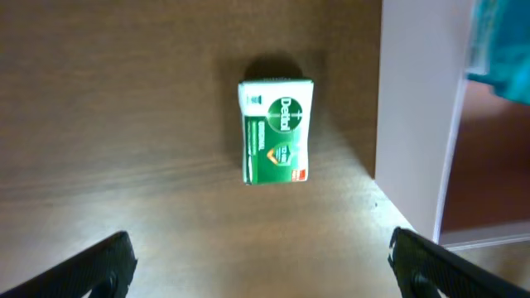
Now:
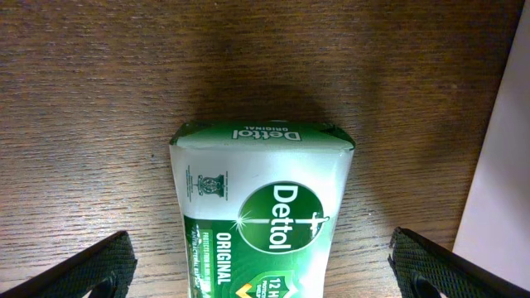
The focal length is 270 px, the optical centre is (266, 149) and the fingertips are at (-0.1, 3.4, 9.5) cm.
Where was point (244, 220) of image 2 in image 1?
[269, 116]
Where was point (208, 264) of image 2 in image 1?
[254, 139]
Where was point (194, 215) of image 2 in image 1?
[248, 114]
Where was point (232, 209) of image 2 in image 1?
[264, 110]
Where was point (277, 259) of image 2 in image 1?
[284, 136]
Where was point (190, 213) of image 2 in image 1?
[247, 113]
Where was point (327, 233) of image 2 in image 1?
[305, 121]
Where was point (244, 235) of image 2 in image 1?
[270, 123]
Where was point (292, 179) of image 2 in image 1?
[288, 95]
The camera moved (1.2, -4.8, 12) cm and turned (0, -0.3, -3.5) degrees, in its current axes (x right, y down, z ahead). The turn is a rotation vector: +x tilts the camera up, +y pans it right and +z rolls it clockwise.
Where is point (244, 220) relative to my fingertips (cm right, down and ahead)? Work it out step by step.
In image 1: (269, 116)
Lens distortion: small
Corrected for the turn = (269, 116) rotated by (0, 0.3, 3.5) degrees = (272, 116)
Disparity in y = 116 - 220 = -104 px
Pixels from centre = 116 - 149 = -33 px
Depth = (focal length * move down - pixels from centre * move ahead) / disparity = (270 * (-4.8) - (-33) * 12) / (-104) = (-1296 - (-396)) / (-104) = -900 / (-104) = 8.7 cm
Right of the camera = (x - centre x) * depth / focal length = (244 - 266) * 8.7 / 270 = -0.7 cm
Down from the camera = (y - centre y) * depth / focal length = (220 - 149) * 8.7 / 270 = 2.3 cm
From the fingertips = (right, down, depth) - fingertips = (-0.7, 2.3, 8.7) - (-0.1, 3.4, 9.5) = (-0.6, -1.1, -0.8) cm
Between the fingers? maybe
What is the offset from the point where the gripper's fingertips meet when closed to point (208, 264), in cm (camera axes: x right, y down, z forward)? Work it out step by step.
In image 1: (254, 139)
Lens distortion: small
Corrected for the turn = (254, 139) rotated by (0, 0.3, 3.5) degrees = (256, 138)
Disparity in y = 138 - 264 = -126 px
Pixels from centre = 138 - 149 = -11 px
Depth = (focal length * move down - pixels from centre * move ahead) / disparity = (270 * (-4.8) - (-11) * 12) / (-126) = (-1296 - (-132)) / (-126) = -1164 / (-126) = 9.2 cm
Right of the camera = (x - centre x) * depth / focal length = (208 - 266) * 9.2 / 270 = -2.0 cm
Down from the camera = (y - centre y) * depth / focal length = (264 - 149) * 9.2 / 270 = 3.9 cm
From the fingertips = (right, down, depth) - fingertips = (-2.0, 3.9, 9.2) - (-0.1, 3.4, 9.5) = (-1.9, 0.5, -0.3) cm
Between the fingers? yes
